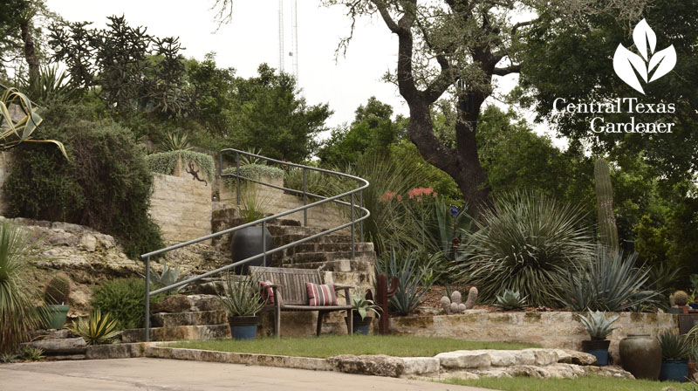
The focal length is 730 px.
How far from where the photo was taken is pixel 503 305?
9.59 m

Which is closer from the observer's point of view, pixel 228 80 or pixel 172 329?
pixel 172 329

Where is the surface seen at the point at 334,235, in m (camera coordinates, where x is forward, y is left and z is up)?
(11.37, 0.23, -0.62)

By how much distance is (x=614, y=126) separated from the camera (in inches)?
498

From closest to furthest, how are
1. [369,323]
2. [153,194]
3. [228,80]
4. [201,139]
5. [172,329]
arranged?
[172,329], [369,323], [153,194], [201,139], [228,80]

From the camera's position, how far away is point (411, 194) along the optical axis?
42.2ft

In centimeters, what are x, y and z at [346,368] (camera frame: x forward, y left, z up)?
(564, 2, -135)

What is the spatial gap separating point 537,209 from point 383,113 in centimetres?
1843

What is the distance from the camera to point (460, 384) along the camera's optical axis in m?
5.33

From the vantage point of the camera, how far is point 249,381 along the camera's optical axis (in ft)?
16.1

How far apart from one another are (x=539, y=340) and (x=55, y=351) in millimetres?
5582

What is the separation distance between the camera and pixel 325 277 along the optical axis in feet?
30.9

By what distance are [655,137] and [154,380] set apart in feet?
32.2

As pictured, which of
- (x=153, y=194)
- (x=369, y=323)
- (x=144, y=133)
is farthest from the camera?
(x=144, y=133)

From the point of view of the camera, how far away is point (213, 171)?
12578mm

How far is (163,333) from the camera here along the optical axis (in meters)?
7.56

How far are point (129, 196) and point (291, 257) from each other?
2.48 meters

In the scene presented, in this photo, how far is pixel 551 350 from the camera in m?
7.56

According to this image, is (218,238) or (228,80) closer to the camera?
(218,238)

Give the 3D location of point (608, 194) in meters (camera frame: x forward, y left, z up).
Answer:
(11.73, -4.20, 0.02)

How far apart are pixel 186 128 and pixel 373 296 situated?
46.5ft

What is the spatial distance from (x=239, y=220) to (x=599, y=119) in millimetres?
6751
